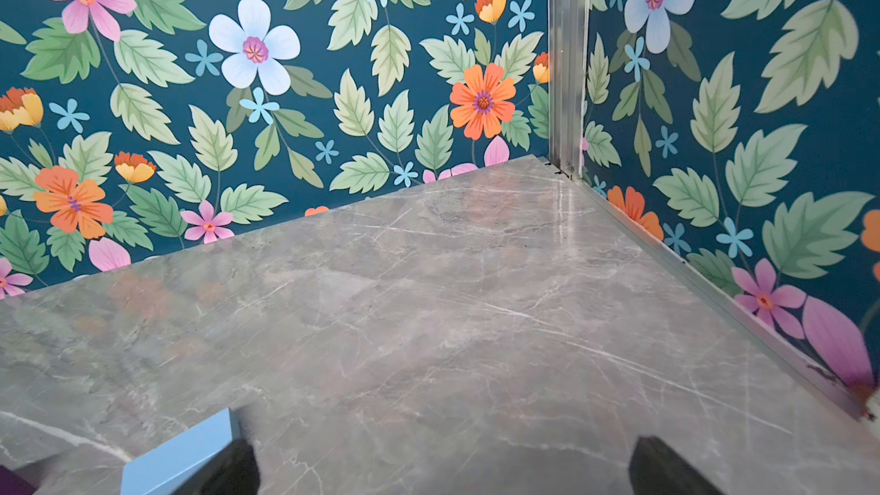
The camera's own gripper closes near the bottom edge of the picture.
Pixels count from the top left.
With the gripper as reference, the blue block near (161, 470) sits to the left.
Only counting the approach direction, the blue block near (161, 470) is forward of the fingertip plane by 3.3 inches.
